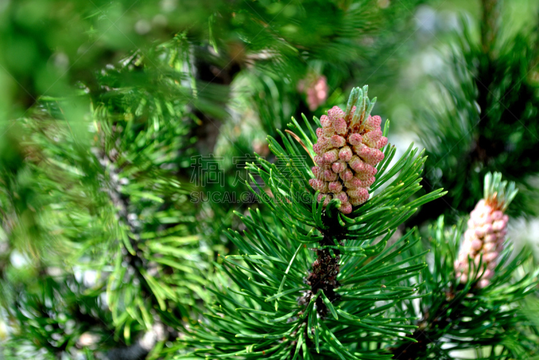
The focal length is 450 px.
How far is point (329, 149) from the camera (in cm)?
17.0
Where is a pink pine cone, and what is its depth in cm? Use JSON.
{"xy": [347, 157], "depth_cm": 16.6}
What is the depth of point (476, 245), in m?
0.232
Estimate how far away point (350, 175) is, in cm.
16.9
